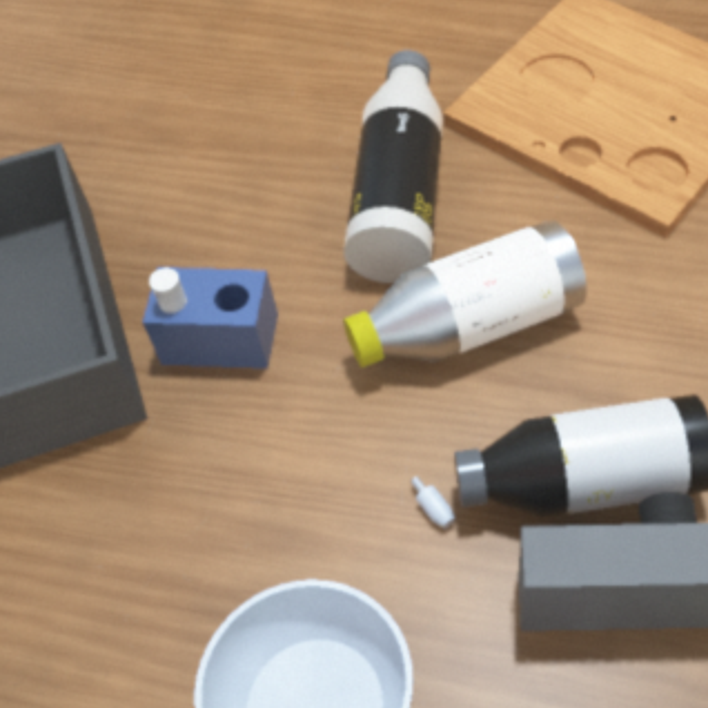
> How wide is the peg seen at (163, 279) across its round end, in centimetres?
1.6
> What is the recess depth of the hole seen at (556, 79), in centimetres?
0.3
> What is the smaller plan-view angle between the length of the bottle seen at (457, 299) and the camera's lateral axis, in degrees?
21
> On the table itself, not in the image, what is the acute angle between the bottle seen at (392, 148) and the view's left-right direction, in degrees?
84
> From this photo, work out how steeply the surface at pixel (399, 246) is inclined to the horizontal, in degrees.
90
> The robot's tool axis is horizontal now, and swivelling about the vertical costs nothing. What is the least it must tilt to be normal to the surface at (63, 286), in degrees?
90
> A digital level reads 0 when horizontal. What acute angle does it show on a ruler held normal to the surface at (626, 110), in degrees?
90
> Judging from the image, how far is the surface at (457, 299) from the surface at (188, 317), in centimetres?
15.4
